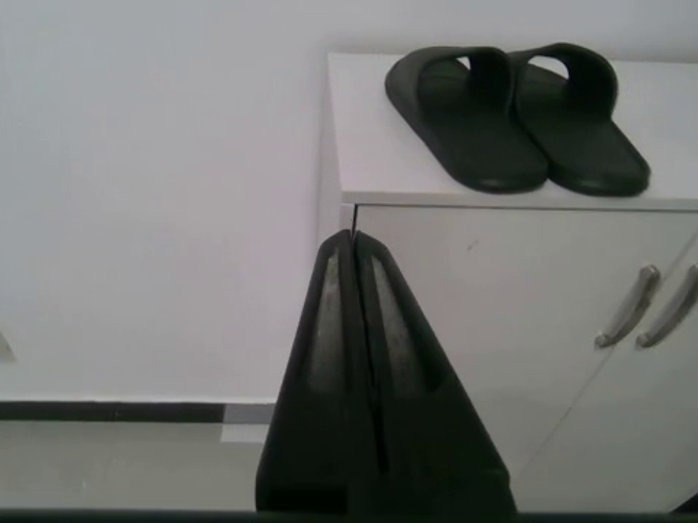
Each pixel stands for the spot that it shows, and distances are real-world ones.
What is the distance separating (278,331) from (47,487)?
584 mm

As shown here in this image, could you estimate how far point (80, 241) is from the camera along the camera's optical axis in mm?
703

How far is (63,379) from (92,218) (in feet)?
1.43

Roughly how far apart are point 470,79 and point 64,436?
41.28 inches

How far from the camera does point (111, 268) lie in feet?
2.43

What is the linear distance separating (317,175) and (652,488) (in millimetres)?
692

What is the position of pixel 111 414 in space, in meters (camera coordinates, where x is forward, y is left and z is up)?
(0.979, 0.517, -0.333)

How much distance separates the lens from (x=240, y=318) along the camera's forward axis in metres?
0.84

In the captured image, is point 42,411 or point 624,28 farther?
point 42,411

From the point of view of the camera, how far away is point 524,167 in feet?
1.15

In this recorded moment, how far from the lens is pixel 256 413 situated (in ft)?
3.36

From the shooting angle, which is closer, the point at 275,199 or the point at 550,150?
the point at 550,150

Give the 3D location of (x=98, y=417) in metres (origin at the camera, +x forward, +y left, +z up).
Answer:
(0.982, 0.549, -0.342)

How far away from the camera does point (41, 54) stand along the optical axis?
1.760 ft

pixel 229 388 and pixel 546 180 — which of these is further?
pixel 229 388

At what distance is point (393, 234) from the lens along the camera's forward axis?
354 millimetres

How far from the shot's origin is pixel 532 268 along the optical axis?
1.303 ft
